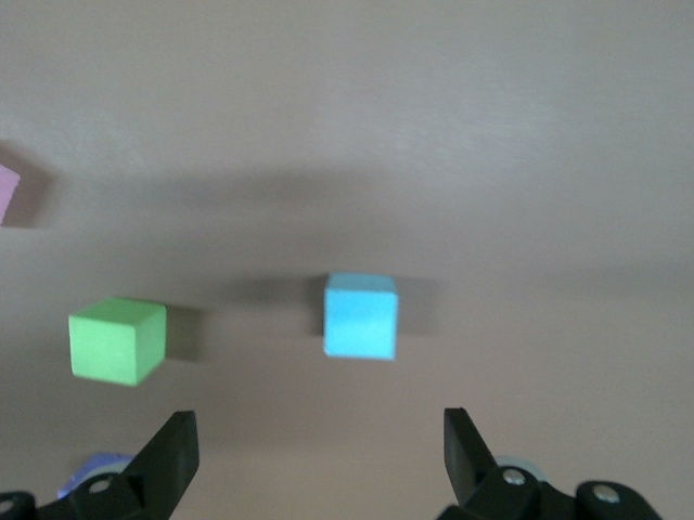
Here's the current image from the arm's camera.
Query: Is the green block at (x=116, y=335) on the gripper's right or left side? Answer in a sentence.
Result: With the gripper as reference, the green block at (x=116, y=335) sits to the left.
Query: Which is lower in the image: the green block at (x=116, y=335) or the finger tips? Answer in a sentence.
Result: In the image, the finger tips appear lower than the green block at (x=116, y=335).
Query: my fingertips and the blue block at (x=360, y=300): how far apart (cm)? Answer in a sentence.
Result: The blue block at (x=360, y=300) sits 19 cm from the gripper's fingertips.
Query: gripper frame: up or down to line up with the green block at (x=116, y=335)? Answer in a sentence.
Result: In the end effector's frame, the vertical direction toward the green block at (x=116, y=335) is down.
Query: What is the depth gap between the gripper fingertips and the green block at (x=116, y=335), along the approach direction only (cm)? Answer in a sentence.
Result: The approach-axis offset between the TCP and the green block at (x=116, y=335) is 21 cm.
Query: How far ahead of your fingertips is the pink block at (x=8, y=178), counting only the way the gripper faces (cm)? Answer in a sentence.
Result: In the gripper's forward direction, the gap from the tips to the pink block at (x=8, y=178) measures 25 cm.
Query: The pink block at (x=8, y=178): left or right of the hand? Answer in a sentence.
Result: Relative to my fingers, the pink block at (x=8, y=178) is on my left.
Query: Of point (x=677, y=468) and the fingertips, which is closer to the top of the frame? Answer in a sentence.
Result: The fingertips are nearer the top of the frame than point (x=677, y=468).
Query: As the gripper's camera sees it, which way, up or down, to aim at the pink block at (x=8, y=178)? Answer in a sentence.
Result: To face the pink block at (x=8, y=178) head-on, the arm should shift in its camera frame up.
